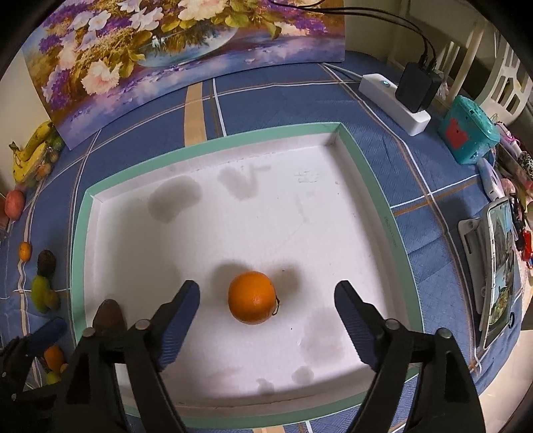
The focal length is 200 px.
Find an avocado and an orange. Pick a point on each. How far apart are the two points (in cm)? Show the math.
Avocado: at (108, 315), depth ≈ 12.2 cm
Orange: at (252, 296), depth ≈ 11.4 cm
Offset in the image plane ≈ 12.9 cm
Depth offset = 12.2 - 11.4 = 0.8 cm
Distance = √(offset in the image plane² + depth offset²) = √(12.9² + 0.8²) = 12.9 cm
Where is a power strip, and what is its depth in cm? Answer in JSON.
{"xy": [393, 100], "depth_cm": 19.3}
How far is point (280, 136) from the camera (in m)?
0.175
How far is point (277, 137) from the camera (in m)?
0.176
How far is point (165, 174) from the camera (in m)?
0.184
